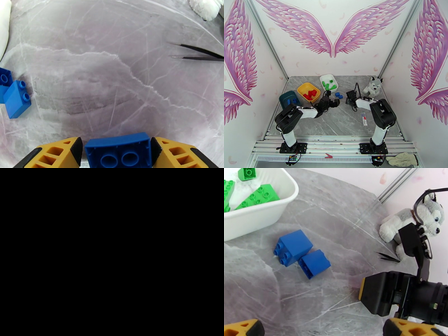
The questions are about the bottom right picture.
up/down move to align with the husky at 413,218 (tool frame): 3 cm up
the husky at 413,218 offset left or right: 25 cm to the right
